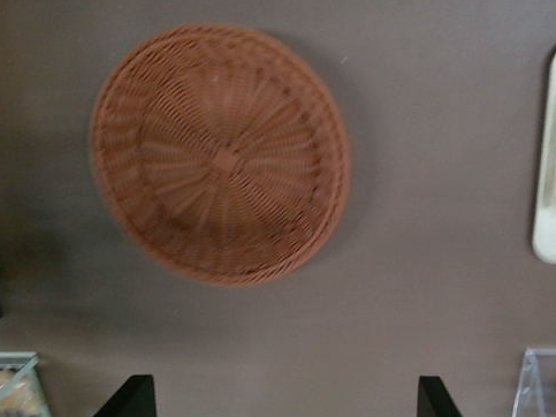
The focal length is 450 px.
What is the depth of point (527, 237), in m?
0.559
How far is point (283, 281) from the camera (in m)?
0.606
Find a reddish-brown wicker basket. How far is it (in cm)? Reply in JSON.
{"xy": [221, 159], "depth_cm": 53.2}
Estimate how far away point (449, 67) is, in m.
0.488
